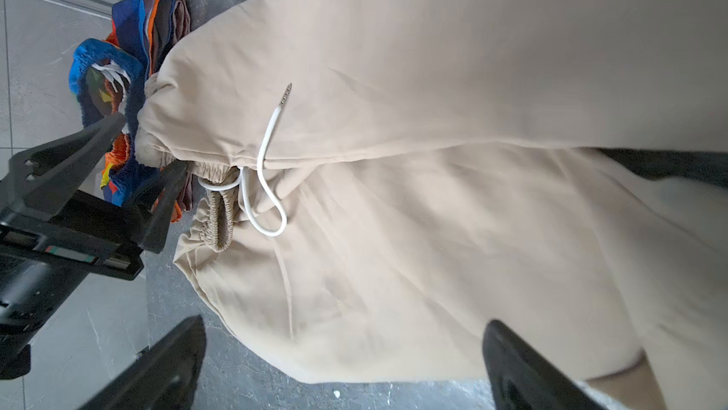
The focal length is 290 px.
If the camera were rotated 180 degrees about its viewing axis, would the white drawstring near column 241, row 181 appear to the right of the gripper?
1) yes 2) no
1
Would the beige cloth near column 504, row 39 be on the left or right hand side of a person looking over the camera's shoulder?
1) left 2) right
2
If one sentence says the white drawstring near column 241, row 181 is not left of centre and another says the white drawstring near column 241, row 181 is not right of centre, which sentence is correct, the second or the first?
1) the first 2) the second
2
